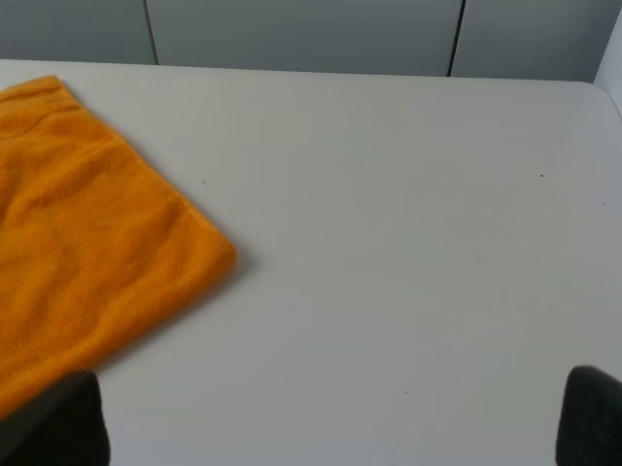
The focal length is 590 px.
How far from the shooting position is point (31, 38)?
0.72 metres

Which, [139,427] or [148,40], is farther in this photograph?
[148,40]

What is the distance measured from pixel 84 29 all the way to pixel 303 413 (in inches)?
22.10

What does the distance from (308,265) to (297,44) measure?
0.35 m

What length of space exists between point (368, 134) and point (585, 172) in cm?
19.6

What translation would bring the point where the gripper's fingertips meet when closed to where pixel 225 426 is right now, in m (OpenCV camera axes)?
(-0.056, 0.089, 0.248)

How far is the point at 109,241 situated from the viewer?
1.504 ft

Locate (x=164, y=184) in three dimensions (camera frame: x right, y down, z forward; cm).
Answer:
(-12.4, -4.1, 49.6)

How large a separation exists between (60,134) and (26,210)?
91 mm

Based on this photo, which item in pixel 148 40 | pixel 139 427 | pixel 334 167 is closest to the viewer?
pixel 139 427

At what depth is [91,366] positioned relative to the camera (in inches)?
15.58

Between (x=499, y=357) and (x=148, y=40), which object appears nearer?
(x=499, y=357)

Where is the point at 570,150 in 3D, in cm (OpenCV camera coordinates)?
(23.8, -7.7, 55.3)

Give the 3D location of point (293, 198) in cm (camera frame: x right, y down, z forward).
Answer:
(-1.6, -3.0, 49.8)

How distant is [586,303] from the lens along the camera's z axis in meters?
0.44

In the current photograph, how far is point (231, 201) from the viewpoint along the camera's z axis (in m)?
0.49

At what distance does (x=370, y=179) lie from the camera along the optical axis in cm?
51.9

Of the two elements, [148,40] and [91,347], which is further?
[148,40]

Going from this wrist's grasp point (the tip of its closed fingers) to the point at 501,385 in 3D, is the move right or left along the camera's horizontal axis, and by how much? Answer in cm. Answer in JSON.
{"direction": "right", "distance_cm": 12.2}

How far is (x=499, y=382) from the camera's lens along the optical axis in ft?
1.30

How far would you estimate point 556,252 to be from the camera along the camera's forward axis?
473mm

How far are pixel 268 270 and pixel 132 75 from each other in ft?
0.90

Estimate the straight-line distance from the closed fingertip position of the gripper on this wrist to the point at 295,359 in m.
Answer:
0.29

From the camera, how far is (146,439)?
363 mm

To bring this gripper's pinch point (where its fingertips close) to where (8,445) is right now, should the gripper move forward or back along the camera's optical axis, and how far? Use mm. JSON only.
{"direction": "back", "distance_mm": 28}

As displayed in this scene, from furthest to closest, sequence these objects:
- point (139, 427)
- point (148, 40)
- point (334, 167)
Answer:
point (148, 40) > point (334, 167) > point (139, 427)

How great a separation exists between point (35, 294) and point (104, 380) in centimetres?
8.8
